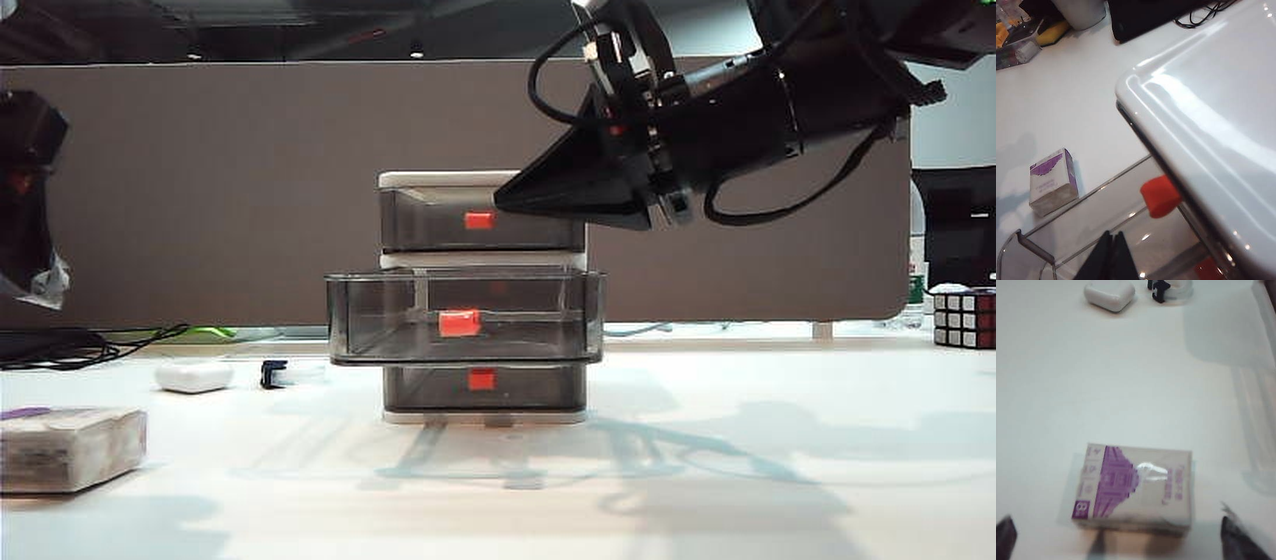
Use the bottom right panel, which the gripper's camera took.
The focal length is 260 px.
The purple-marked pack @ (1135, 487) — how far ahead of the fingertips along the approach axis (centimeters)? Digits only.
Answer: 6.4
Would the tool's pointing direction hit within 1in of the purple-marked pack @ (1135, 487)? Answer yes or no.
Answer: no
